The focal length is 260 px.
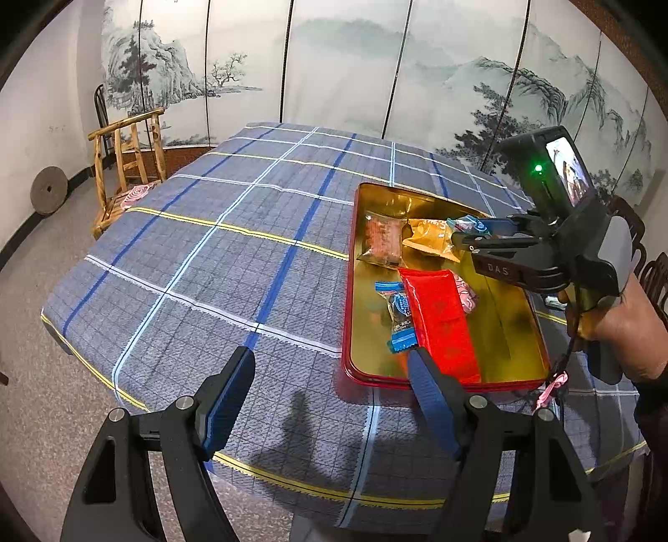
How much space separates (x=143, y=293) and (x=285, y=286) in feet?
0.482

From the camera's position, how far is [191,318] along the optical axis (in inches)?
7.81

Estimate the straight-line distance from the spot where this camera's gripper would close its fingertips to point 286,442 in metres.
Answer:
0.080

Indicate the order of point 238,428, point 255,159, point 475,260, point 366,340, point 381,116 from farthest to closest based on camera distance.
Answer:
point 381,116 > point 255,159 > point 366,340 > point 475,260 > point 238,428

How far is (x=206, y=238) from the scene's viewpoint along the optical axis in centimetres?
26.7

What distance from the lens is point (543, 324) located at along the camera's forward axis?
0.802 ft

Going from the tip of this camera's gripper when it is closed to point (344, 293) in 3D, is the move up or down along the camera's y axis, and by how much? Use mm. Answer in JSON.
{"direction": "up", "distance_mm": 25}

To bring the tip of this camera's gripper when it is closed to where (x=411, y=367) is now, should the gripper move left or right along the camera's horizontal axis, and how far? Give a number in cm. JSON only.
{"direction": "right", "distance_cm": 3.7}

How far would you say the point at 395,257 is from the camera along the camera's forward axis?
0.824 feet

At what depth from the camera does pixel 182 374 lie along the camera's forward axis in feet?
0.538

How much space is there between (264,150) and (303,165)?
0.371 ft

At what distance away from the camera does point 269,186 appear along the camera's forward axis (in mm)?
354

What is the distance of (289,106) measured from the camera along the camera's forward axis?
0.994 meters

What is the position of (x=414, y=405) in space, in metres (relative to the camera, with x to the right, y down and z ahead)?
(0.061, 0.091, 0.170)

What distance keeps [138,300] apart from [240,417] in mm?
154

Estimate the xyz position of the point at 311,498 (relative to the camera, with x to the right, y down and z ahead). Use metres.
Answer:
(-0.014, 0.142, 0.125)

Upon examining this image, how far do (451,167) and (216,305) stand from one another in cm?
60.9

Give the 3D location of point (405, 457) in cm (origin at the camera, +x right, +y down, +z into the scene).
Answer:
(5.1, 12.4, 14.6)

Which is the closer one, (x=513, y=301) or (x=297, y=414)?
(x=297, y=414)

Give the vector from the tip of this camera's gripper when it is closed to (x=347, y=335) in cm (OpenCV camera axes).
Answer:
(0.9, -0.3, 2.3)

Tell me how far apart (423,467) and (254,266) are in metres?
0.232

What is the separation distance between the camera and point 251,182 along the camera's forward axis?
359 millimetres

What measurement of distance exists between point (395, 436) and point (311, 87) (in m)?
1.253

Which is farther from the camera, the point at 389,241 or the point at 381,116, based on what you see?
the point at 381,116

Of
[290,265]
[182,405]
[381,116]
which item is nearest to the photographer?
[182,405]

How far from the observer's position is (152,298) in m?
0.204

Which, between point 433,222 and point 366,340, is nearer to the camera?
point 366,340
